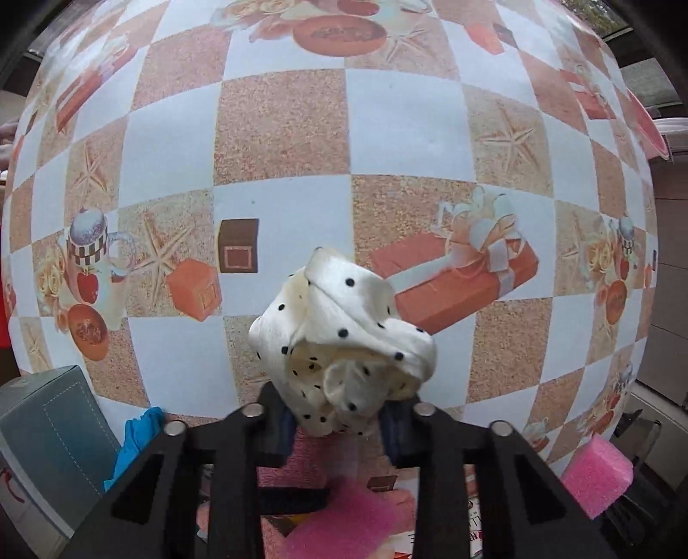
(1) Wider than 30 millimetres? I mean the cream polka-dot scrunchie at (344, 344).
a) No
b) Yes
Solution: b)
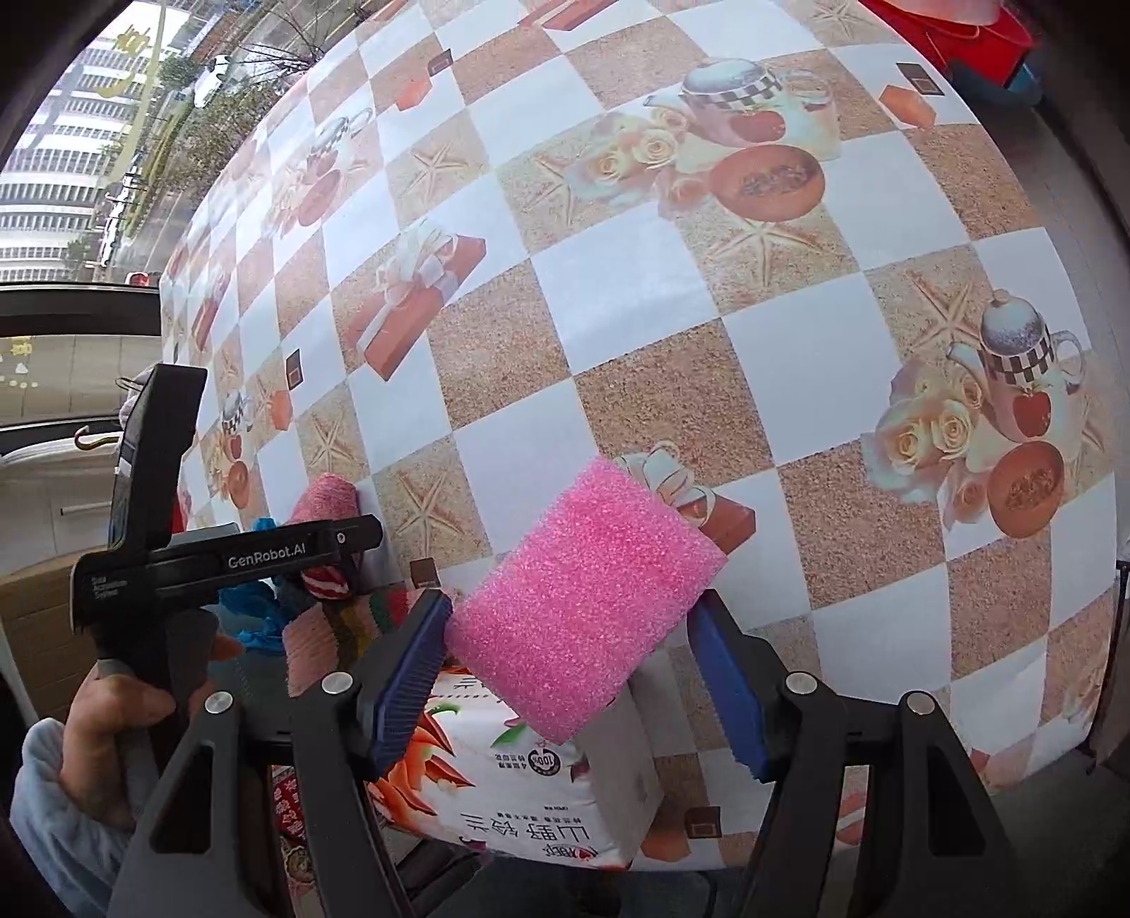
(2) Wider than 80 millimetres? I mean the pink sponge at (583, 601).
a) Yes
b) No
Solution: b)
